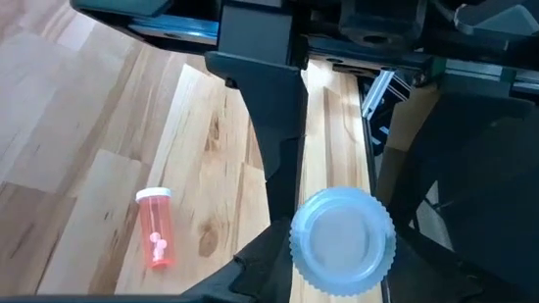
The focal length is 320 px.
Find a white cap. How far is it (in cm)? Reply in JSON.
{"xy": [342, 225], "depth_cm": 9.4}
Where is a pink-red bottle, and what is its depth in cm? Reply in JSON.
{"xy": [152, 196], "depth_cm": 26.4}
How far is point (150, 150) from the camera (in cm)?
29.7
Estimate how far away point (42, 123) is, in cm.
24.8
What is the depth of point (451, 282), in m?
0.065
